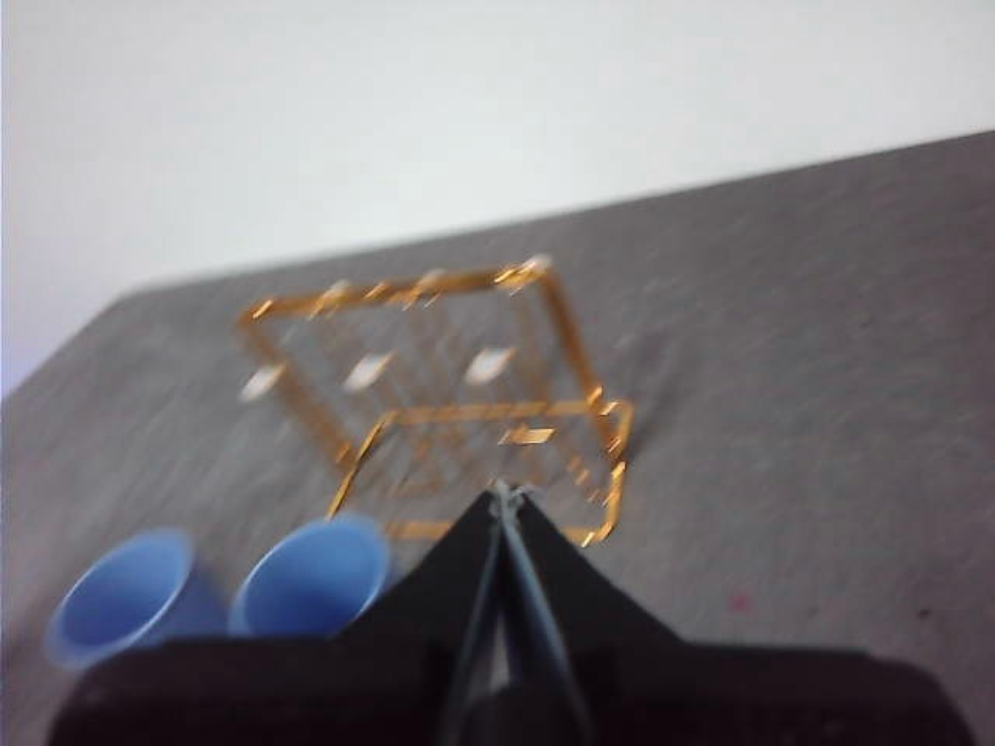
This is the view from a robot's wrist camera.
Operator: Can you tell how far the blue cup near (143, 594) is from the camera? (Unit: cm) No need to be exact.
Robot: 44
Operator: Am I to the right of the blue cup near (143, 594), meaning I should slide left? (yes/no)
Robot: yes
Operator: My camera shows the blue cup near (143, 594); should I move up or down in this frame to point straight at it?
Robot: down
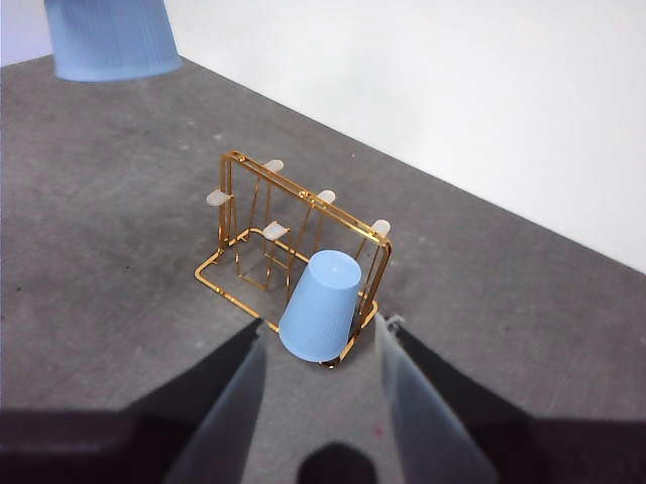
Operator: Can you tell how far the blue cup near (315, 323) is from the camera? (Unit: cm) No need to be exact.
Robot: 47
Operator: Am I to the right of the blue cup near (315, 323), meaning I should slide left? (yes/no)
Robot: yes
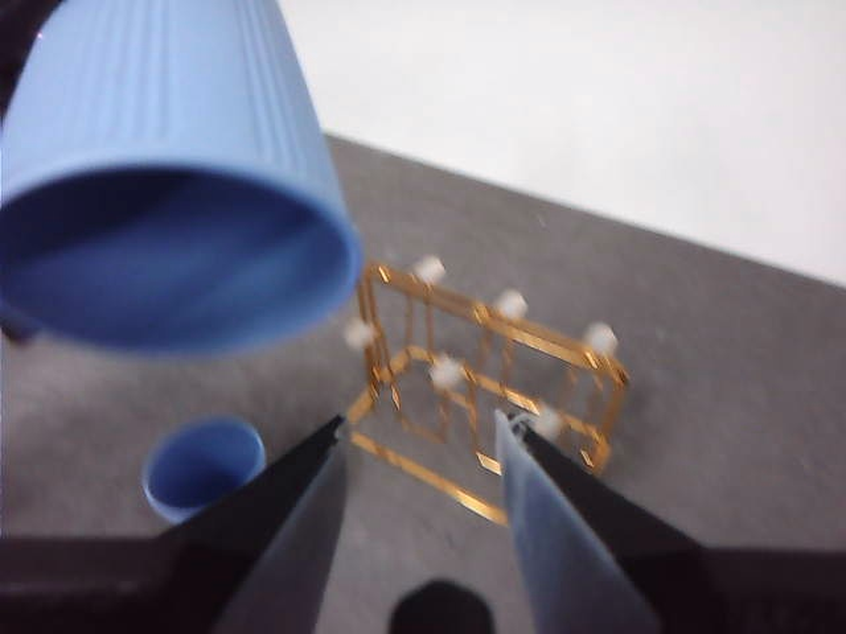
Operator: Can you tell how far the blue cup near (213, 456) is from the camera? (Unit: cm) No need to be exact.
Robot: 48
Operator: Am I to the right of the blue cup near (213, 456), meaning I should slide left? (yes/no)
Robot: yes
